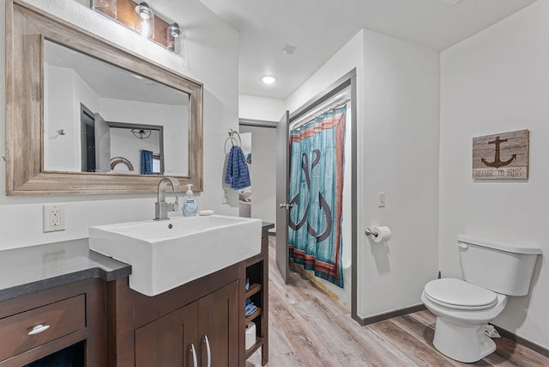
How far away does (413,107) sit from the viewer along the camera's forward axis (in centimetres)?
219

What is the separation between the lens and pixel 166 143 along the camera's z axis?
150 centimetres

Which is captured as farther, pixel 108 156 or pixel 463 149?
pixel 463 149

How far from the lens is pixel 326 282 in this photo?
2.64m

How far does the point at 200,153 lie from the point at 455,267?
232 centimetres

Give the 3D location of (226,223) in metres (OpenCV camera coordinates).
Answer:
(-0.26, 0.21, 1.34)

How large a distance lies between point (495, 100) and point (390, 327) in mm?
1923

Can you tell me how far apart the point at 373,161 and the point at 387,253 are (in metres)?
0.77

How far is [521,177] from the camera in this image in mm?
1742

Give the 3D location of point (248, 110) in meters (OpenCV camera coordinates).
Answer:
(-0.35, -0.97, 3.33)

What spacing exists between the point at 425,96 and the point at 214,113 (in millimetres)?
1868

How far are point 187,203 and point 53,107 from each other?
0.71m

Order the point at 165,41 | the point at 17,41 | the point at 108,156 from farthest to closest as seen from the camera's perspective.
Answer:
1. the point at 165,41
2. the point at 108,156
3. the point at 17,41

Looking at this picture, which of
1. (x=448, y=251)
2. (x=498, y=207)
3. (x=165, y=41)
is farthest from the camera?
(x=448, y=251)

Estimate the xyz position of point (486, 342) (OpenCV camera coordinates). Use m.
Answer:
(1.42, 1.06, 1.68)

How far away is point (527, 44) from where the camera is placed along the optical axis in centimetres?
173

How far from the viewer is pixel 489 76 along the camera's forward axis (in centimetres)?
195

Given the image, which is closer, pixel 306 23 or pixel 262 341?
pixel 262 341

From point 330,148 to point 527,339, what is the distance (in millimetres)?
2041

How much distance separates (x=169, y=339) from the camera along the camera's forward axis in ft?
2.98

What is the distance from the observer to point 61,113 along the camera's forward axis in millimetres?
1052

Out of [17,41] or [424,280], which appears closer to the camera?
[17,41]

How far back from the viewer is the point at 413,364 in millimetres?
1562
